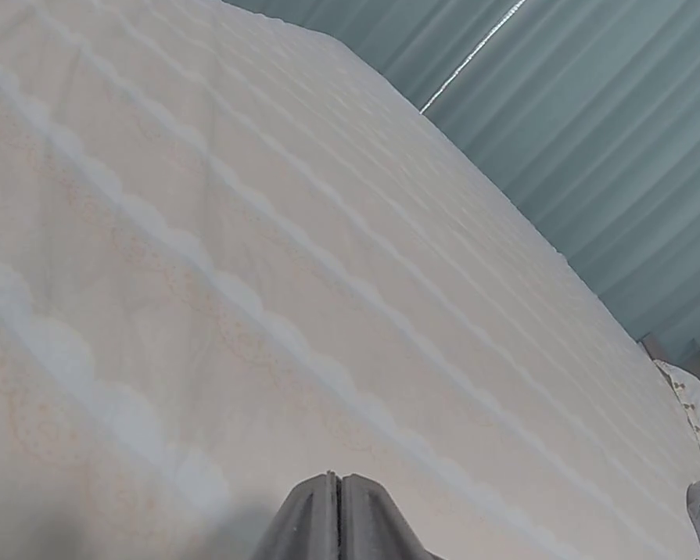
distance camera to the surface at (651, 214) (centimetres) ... 129.7
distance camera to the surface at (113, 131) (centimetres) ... 19.2
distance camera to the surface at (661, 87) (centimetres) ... 110.4
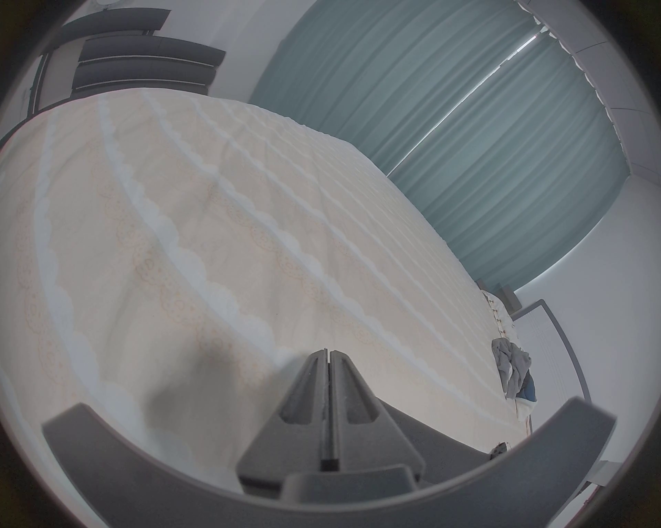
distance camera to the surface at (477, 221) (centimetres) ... 120.3
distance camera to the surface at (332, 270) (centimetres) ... 17.5
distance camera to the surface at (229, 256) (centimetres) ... 11.4
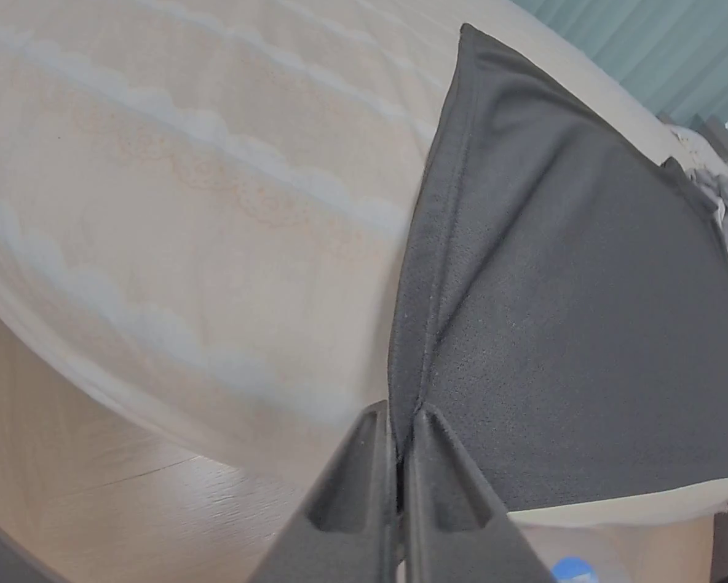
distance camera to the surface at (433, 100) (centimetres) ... 18.8
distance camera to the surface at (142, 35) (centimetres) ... 12.1
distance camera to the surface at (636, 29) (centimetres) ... 84.9
